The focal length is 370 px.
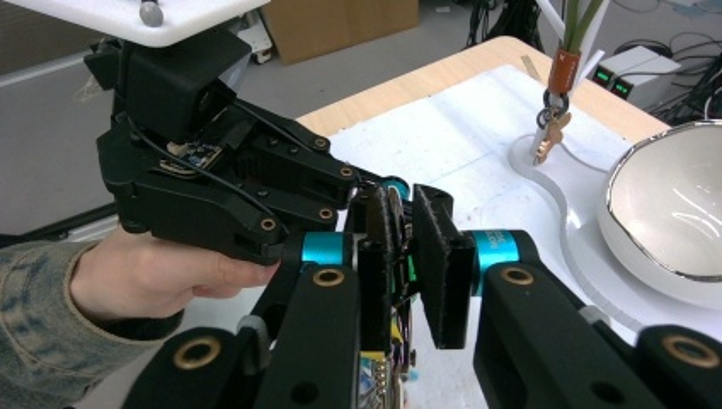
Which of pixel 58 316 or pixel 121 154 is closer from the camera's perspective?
pixel 121 154

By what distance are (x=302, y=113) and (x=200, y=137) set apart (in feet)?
4.77

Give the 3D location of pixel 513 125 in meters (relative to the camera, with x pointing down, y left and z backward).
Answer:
(-0.095, -0.184, -0.446)

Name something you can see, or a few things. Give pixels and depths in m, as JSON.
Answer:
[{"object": "hanging brass key", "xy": [550, 128], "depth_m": 0.340}]

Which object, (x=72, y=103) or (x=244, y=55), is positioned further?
(x=72, y=103)

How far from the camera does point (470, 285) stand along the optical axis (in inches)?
3.12

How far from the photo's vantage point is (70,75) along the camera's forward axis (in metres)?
2.08

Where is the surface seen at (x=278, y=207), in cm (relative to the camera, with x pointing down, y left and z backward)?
(0.1, 3.3, -14.6)

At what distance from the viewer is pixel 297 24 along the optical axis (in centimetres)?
168.6

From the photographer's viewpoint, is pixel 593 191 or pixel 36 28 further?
pixel 36 28

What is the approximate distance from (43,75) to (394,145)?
259.5 cm

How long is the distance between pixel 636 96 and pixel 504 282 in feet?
5.06

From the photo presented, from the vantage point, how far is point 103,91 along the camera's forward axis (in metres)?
1.90

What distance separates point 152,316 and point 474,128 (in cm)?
38.9

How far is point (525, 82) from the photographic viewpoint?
0.49 m

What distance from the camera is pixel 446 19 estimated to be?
1904 mm

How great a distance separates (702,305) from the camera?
252mm

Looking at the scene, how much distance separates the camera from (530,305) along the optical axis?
0.199 feet
